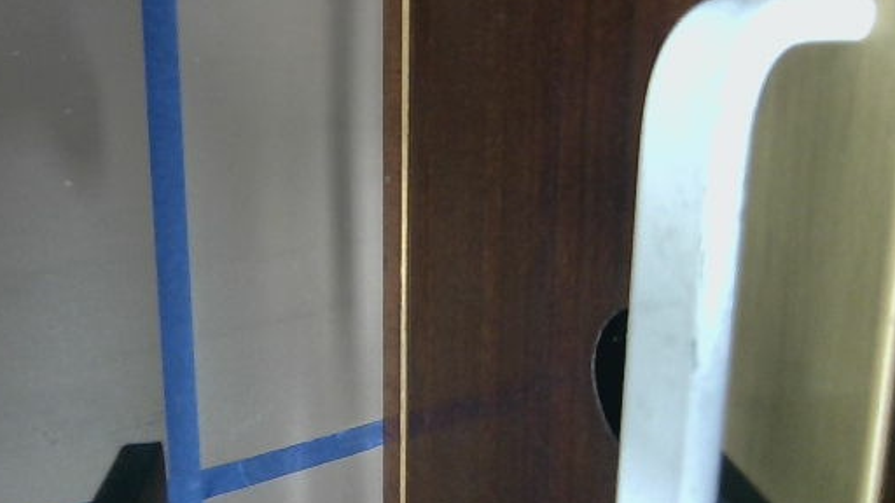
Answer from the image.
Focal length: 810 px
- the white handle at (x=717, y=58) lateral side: right
